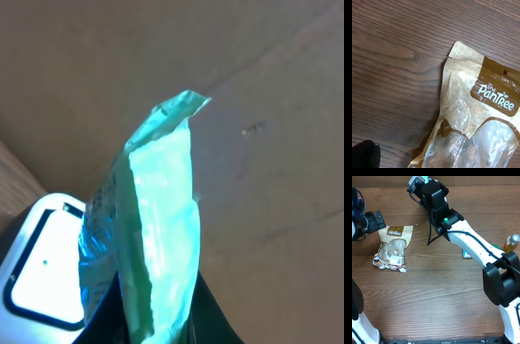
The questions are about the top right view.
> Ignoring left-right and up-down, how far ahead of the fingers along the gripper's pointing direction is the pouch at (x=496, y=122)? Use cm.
10.7 cm
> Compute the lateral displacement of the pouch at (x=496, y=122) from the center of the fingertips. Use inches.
Right: 2.1 in
